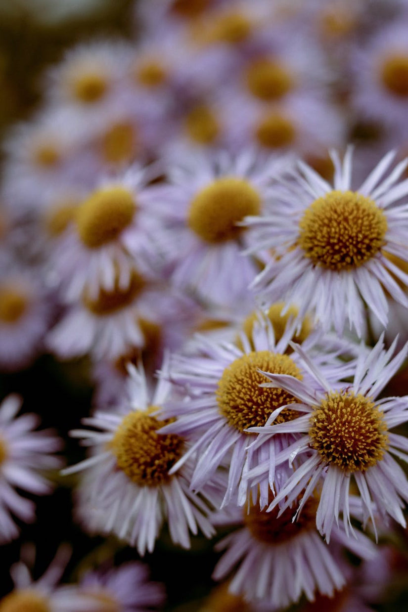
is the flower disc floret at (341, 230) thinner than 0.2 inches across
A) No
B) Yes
A

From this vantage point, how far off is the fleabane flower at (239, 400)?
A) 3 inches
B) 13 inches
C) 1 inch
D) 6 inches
D

